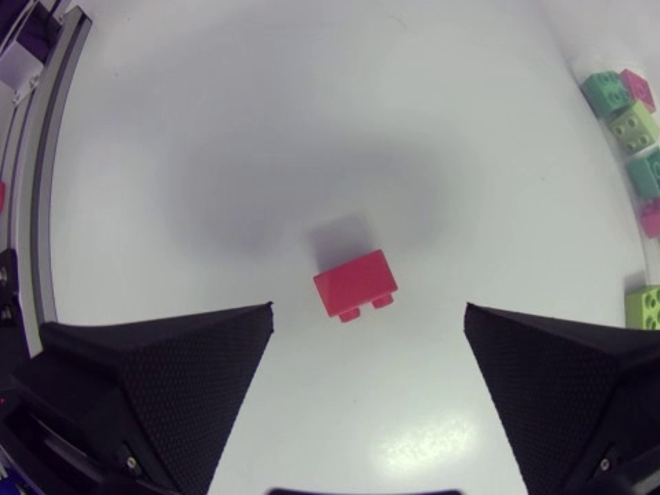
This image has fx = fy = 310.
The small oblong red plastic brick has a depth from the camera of 5 inches.
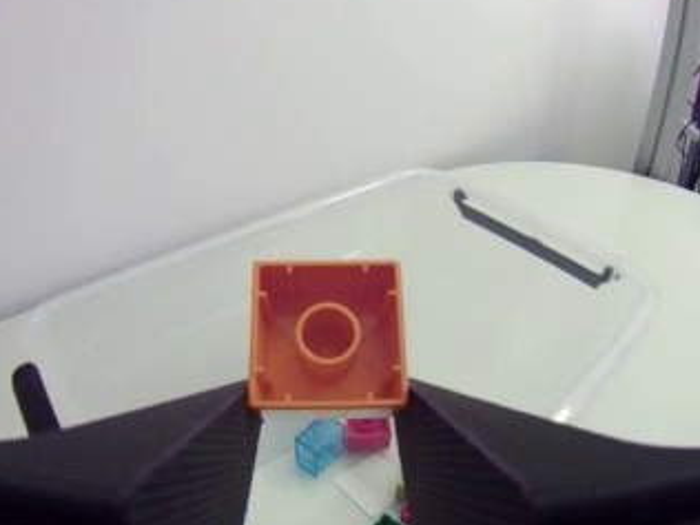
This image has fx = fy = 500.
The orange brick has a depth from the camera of 4 inches.
